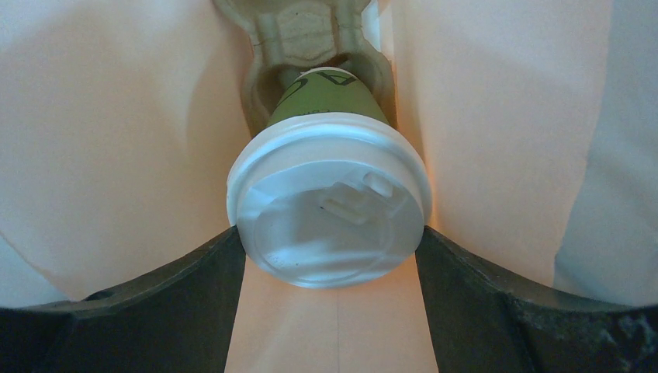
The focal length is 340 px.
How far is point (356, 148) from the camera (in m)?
0.12
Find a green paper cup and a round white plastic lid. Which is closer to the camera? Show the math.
Green paper cup: pixel (327, 91), depth: about 16.8 cm
Round white plastic lid: pixel (330, 196), depth: about 12.9 cm
Comparison: 12.9 < 16.8
Closer to the camera: round white plastic lid
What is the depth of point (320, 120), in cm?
12.4
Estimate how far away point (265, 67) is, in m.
0.22
